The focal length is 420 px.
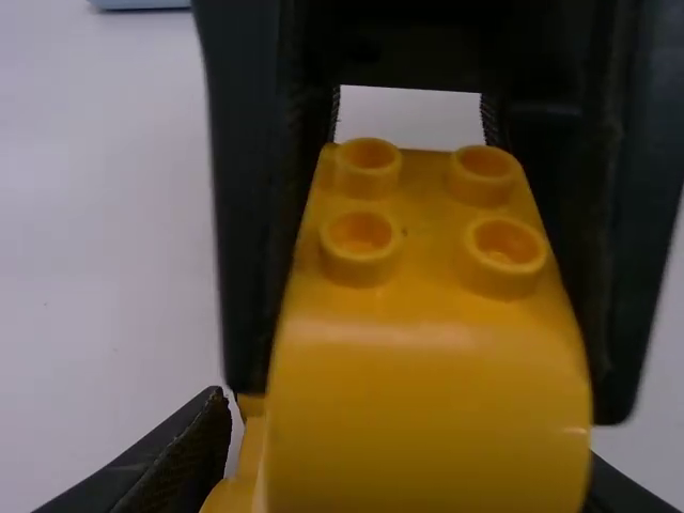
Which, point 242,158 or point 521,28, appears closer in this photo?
point 242,158

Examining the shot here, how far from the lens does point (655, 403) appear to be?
0.363ft

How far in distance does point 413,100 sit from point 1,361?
0.685ft

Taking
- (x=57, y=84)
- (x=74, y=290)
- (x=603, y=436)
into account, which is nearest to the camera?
(x=603, y=436)

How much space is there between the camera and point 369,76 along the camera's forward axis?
0.102m

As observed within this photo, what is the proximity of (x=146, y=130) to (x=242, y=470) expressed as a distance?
195 mm

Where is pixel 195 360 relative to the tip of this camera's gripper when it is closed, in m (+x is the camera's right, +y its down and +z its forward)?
(-0.047, -0.005, 0.028)

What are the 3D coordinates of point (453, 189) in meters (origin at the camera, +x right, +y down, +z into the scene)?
(0.014, -0.009, 0.056)

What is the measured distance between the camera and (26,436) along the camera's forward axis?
10.9 centimetres

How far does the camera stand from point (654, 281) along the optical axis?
0.133 ft

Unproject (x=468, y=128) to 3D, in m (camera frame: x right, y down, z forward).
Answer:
(0.058, -0.065, 0.206)

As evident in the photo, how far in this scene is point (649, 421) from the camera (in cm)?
10.8

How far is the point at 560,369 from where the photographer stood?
40 millimetres

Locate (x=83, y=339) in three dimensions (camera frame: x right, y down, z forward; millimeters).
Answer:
(-83, 25, 129)

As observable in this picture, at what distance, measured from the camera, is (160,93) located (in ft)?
0.795

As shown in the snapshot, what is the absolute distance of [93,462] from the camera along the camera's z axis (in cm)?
10.4

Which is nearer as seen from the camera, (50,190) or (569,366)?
(569,366)

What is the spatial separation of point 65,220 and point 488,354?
0.182 meters

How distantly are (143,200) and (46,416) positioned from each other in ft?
0.302

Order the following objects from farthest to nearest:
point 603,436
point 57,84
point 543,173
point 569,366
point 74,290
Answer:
point 57,84 → point 74,290 → point 603,436 → point 543,173 → point 569,366

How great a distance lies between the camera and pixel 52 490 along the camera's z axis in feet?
0.328

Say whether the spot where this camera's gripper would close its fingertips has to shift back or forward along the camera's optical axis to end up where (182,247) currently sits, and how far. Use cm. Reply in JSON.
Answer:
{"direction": "forward", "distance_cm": 6.0}

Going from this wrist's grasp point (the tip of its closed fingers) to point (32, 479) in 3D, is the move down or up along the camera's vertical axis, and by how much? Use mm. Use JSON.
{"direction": "down", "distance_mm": 19}

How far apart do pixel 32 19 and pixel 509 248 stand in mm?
446

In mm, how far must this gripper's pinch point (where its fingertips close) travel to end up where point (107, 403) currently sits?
71

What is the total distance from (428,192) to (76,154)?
0.208 meters

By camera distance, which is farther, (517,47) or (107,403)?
(107,403)
